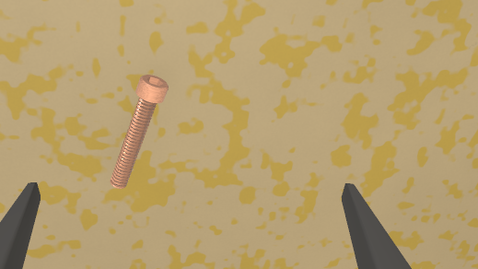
[INFO] left or right from the gripper to the bolt: left
[INFO] gripper approach offset of the bolt: 1.9 cm
[INFO] measured fingertip distance to pixel (x=451, y=20): 10.0 cm
